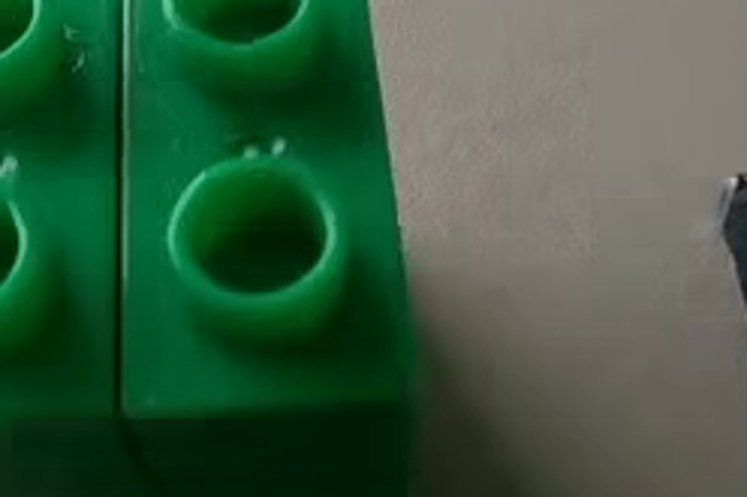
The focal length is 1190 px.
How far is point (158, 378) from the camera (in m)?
0.067
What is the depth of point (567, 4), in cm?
12.1
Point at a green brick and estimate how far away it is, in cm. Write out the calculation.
Position in the image: (269, 314)
Edge pixels: (125, 265), (402, 265)
Size in the image = 402 − 125 = 277 px
Physical size ≈ 1.6 cm
Distance from the camera = focal length × physical size / size in the image = 1190 × 1.6 / 277 = 6.9 cm
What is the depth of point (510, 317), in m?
0.103
